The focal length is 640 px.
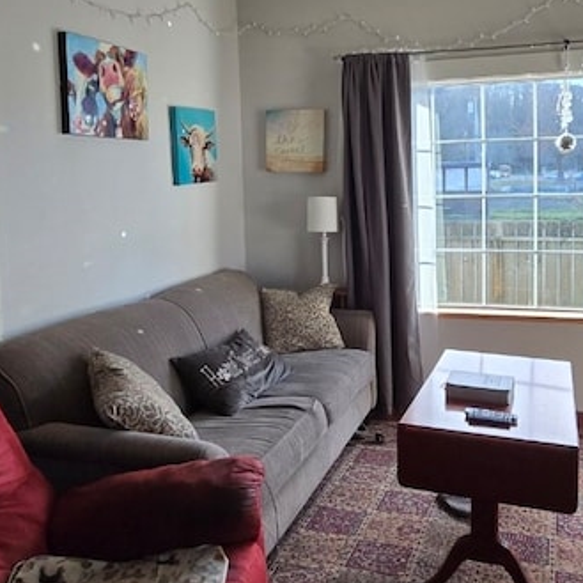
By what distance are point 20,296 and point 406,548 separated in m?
1.71

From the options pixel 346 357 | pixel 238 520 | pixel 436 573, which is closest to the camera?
pixel 238 520

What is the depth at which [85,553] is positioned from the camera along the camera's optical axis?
176 cm

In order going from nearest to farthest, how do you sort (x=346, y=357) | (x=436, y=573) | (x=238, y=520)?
1. (x=238, y=520)
2. (x=436, y=573)
3. (x=346, y=357)

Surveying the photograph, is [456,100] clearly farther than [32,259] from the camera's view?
Yes

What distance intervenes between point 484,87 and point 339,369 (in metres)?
1.80

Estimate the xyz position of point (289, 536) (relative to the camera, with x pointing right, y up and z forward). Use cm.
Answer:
(0, -94, 260)

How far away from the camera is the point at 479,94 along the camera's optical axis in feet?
11.4

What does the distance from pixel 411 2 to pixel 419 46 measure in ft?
0.85

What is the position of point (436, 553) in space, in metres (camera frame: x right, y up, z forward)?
(0.54, -0.95, 2.40)

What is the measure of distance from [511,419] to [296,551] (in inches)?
38.3

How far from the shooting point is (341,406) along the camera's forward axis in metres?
2.88

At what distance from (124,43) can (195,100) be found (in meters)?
0.66

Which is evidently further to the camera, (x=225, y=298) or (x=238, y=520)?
(x=225, y=298)

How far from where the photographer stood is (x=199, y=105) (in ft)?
11.7

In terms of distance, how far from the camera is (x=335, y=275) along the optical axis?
12.7ft

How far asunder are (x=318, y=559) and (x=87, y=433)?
99cm

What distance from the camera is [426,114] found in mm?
3519

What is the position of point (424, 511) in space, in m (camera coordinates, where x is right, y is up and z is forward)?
(0.56, -0.90, 2.68)

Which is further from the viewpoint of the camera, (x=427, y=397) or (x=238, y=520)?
(x=427, y=397)

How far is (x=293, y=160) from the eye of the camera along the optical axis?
3.81m

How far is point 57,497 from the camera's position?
6.28 ft

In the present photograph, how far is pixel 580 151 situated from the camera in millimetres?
3333
